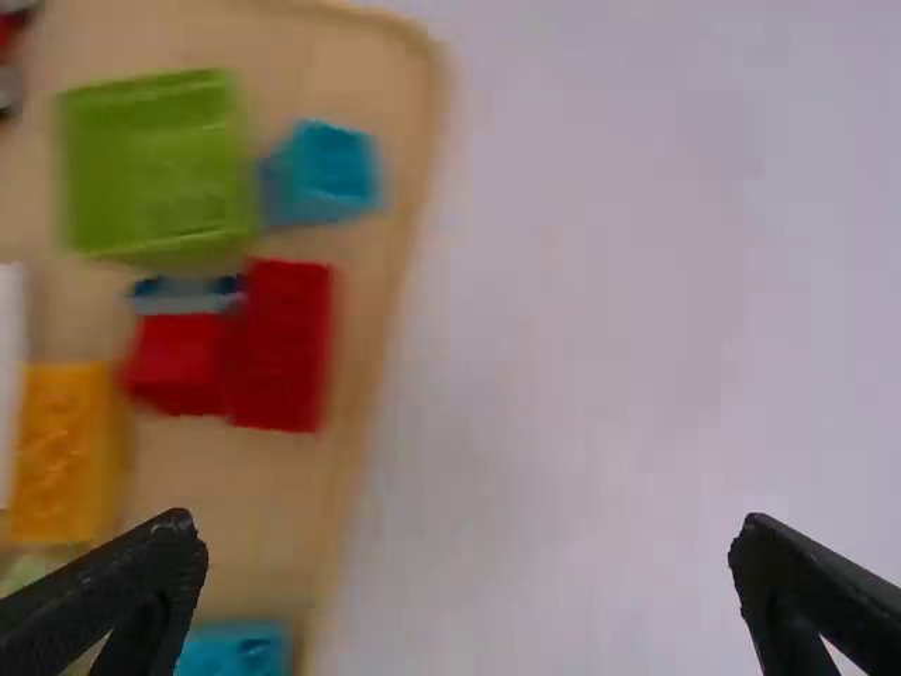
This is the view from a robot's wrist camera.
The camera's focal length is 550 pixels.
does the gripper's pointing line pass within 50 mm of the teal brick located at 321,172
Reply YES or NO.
NO.
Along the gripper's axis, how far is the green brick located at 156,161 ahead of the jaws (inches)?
6.2 in.
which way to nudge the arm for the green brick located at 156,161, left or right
Left.
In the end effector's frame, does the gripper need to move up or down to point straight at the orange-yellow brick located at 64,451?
Down.
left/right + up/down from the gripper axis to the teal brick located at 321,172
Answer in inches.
2.2 in left; 1.5 in up.
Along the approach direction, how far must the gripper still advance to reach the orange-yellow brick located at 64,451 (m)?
0.095 m.
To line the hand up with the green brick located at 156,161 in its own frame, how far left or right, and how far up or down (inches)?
4.8 in left; 1.7 in up.
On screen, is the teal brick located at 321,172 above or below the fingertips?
Above.
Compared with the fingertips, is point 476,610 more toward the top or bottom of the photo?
Bottom.
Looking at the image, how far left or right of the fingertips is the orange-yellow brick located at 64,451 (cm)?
15.0 cm left.
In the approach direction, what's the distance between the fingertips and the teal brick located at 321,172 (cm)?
15.1 cm.
